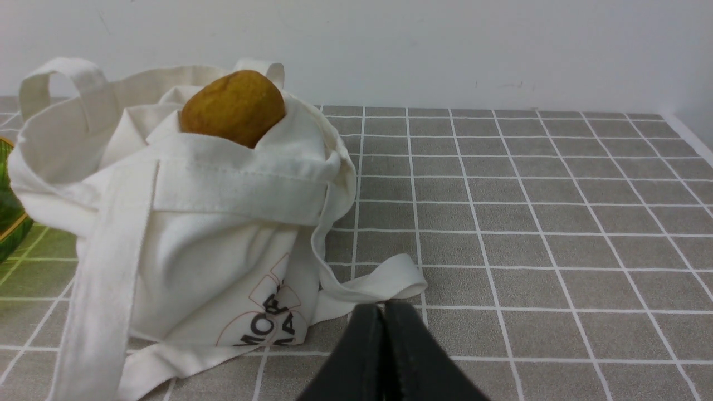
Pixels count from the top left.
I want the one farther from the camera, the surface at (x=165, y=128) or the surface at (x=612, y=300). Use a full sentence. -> Of the two, the surface at (x=165, y=128) and the surface at (x=612, y=300), the farther is the surface at (x=612, y=300).
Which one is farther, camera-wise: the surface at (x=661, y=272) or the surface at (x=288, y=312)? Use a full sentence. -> Depth comparison of the surface at (x=661, y=272) and the surface at (x=288, y=312): the farther is the surface at (x=661, y=272).
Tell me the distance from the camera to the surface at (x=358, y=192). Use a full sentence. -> The surface at (x=358, y=192) sits 48.5 cm from the camera.
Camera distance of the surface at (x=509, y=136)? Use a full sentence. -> The surface at (x=509, y=136) has a depth from the camera of 58.2 cm.
